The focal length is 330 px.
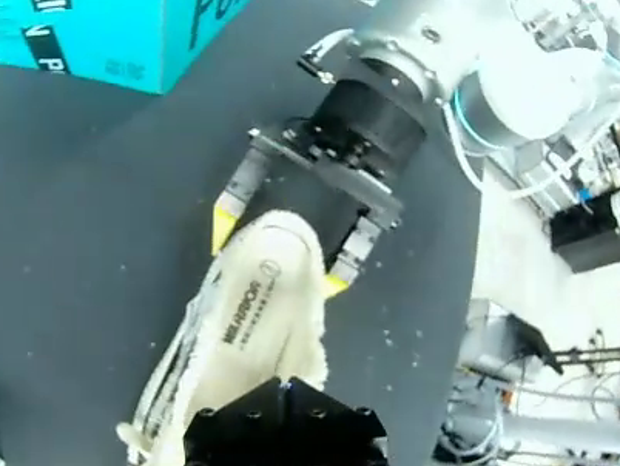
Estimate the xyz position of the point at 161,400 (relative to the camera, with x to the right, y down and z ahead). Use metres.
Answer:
(-0.109, 0.123, 0.200)

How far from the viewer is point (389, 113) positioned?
7.49 inches

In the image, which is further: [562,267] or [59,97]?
[562,267]

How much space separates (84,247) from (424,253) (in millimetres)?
340

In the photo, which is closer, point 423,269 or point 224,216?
point 224,216

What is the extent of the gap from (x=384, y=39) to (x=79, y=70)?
11.89 inches

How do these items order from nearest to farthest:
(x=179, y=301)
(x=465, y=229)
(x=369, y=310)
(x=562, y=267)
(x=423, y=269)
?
(x=179, y=301), (x=369, y=310), (x=423, y=269), (x=465, y=229), (x=562, y=267)

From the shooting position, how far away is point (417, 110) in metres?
0.198

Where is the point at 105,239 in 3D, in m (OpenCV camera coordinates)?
(-0.168, 0.002, 0.232)

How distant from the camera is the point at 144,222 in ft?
0.817

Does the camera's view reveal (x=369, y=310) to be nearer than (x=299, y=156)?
No

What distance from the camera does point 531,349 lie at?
2.636 feet

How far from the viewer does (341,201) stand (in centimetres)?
32.8

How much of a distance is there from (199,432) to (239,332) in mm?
154

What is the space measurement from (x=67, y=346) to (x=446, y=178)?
461mm

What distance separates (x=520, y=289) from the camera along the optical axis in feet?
5.121

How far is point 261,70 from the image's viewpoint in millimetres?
350

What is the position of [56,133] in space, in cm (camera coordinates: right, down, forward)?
(-24.4, -10.6, 23.8)

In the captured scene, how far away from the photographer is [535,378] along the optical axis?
925 millimetres

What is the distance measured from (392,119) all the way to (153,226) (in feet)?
0.662

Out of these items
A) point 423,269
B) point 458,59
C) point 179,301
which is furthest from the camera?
point 423,269

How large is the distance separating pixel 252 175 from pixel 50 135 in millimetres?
217

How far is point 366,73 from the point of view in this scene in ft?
0.653
